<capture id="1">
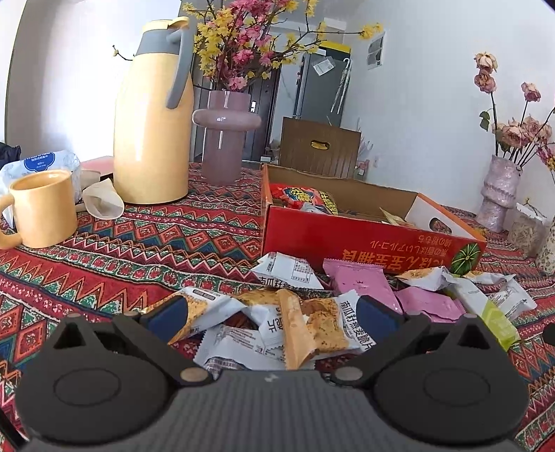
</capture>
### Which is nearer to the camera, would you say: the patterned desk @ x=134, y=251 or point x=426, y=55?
The patterned desk @ x=134, y=251 sits closer.

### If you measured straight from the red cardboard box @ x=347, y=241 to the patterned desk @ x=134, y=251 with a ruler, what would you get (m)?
I get 0.233 meters.

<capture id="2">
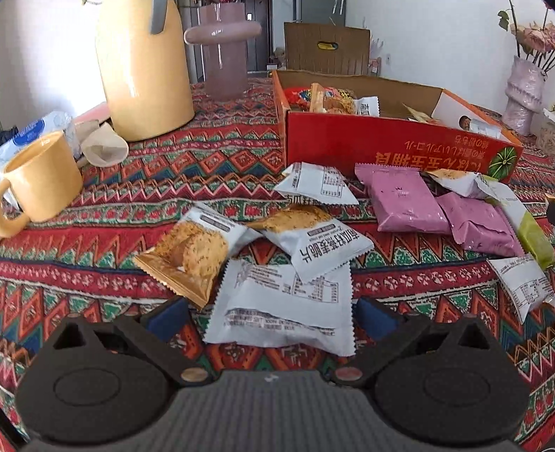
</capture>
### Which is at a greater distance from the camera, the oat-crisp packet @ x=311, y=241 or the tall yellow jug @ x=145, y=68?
The tall yellow jug is deeper.

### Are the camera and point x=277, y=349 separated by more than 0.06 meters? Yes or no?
yes

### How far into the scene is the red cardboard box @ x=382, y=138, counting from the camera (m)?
0.222 meters from the camera.

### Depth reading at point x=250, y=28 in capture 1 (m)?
I'd estimate 0.357 meters.

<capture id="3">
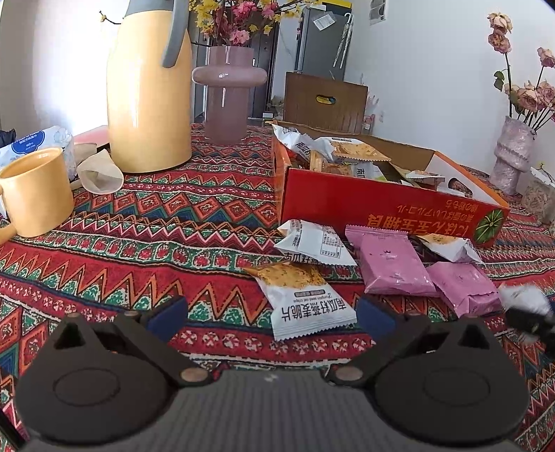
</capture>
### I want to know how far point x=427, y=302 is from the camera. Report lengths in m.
I'd say 0.201 meters.

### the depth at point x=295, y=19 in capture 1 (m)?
3.268 meters or so.

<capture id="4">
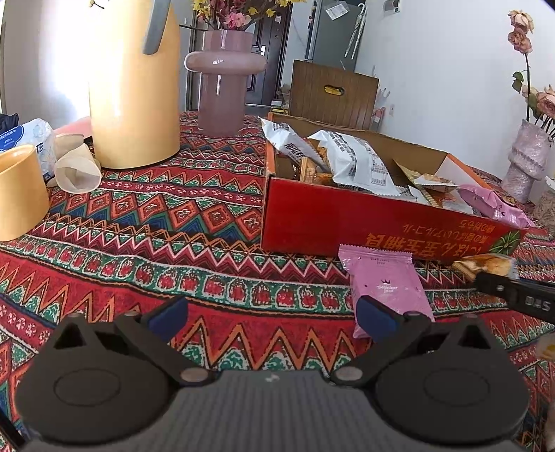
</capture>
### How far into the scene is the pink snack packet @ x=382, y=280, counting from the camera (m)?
The depth is 0.186 meters.

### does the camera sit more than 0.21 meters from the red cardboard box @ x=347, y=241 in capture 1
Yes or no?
yes

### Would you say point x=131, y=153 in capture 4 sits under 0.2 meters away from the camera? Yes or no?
no

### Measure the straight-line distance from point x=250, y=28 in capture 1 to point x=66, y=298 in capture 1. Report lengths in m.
The distance is about 0.464 meters.

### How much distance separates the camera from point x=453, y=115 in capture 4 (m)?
About 1.031 meters.

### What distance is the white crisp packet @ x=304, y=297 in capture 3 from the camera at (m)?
The camera is 0.170 meters from the white crisp packet @ x=304, y=297 in capture 3.

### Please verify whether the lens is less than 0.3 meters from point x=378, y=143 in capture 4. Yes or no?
no

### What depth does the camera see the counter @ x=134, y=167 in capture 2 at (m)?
0.284 meters from the camera.

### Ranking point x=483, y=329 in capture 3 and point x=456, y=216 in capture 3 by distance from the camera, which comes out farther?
Point x=456, y=216 in capture 3 is further.

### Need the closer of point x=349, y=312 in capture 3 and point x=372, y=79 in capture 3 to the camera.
Pretty sure it's point x=349, y=312 in capture 3.

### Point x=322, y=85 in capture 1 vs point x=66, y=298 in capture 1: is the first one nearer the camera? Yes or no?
no

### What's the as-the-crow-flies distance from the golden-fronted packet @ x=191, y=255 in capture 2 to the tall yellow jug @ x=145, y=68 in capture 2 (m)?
They're about 0.283 meters apart.

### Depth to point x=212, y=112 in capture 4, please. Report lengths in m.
It's 0.430 meters away.

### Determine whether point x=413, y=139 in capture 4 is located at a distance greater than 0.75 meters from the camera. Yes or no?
yes

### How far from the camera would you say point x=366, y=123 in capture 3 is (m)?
Around 1.984 meters.

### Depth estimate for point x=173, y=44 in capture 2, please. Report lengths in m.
The depth is 0.283 meters.

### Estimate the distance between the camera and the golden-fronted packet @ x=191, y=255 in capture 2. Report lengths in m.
About 0.165 meters from the camera.

